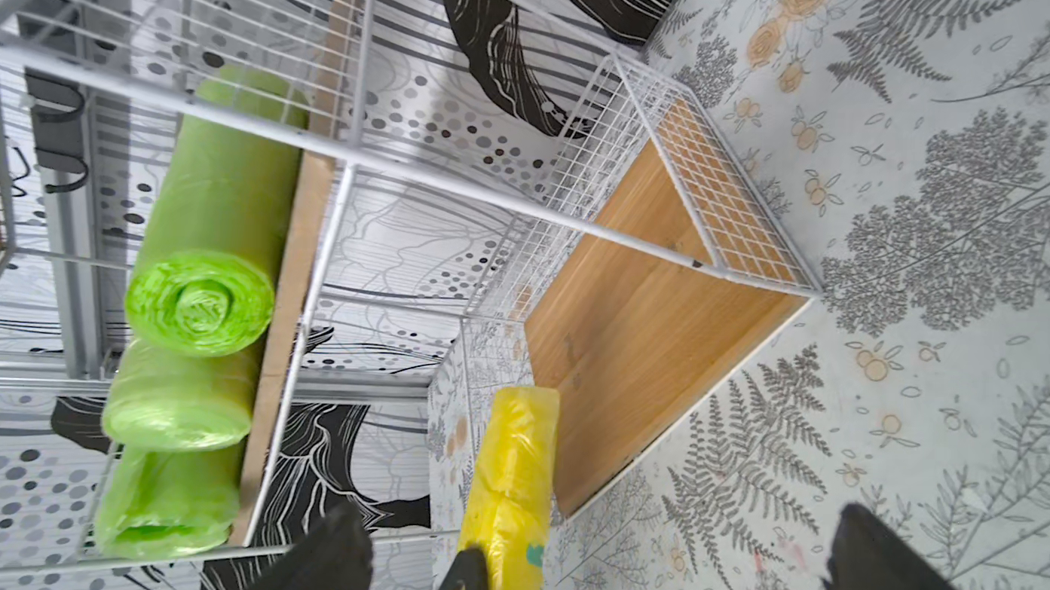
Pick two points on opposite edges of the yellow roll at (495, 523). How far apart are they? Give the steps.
Physical size: about 5.7 cm
Edges: (464, 520), (548, 529)
Size in the image = sqrt((548 - 464)^2 + (529 - 520)^2) = 84 px
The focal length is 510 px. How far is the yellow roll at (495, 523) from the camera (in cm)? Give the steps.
Depth = focal length * physical size / size in the image = 510 * 5.7 / 84 = 34.6 cm
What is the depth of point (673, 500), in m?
0.345
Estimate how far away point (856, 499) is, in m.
0.248
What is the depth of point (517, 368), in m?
0.565
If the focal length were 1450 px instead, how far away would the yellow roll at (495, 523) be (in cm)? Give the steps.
Depth = focal length * physical size / size in the image = 1450 * 5.7 / 84 = 98.4 cm
